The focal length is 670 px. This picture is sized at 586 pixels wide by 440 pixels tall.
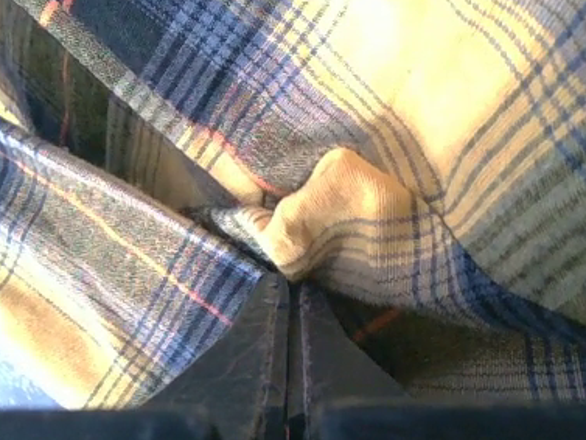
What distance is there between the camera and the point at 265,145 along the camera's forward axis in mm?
138

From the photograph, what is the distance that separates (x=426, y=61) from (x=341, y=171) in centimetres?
2.6

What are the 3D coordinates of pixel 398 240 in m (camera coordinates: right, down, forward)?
(0.019, 0.004, 0.118)

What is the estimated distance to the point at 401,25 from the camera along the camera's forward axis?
10.8cm

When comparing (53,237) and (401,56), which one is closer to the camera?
(401,56)

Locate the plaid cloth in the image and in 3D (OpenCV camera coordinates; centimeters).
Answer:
[339, 202], at (0.9, -0.3, 12.2)

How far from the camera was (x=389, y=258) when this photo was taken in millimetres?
119

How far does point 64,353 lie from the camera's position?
0.18m

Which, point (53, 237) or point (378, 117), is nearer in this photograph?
point (378, 117)

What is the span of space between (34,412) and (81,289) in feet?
0.47

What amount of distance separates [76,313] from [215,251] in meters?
0.05

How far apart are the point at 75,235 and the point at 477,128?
0.11m

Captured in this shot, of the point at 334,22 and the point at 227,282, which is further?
the point at 227,282

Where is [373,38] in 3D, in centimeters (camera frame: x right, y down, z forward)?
(1.4, -3.2, 11.6)

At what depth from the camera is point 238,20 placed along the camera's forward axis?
131mm

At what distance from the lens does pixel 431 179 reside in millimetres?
116

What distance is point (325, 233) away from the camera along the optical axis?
12.6 centimetres

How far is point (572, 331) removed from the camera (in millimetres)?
102
